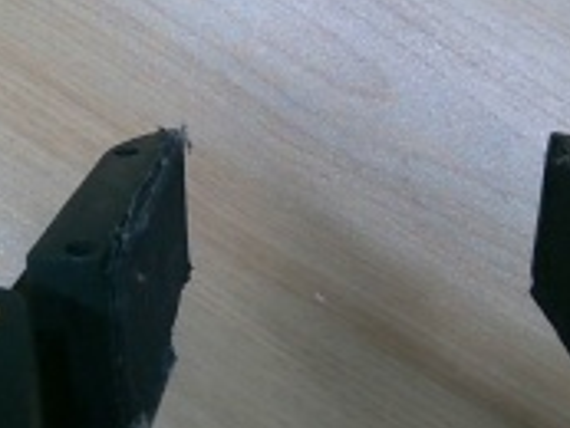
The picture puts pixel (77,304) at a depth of 72 mm.
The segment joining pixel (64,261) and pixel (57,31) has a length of 83 mm.
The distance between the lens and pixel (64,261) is 70 mm.
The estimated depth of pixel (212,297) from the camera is 132 mm.
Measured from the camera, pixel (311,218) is 134 mm away.
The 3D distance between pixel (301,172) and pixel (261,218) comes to 11 mm.
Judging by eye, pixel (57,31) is 139 mm from the camera.
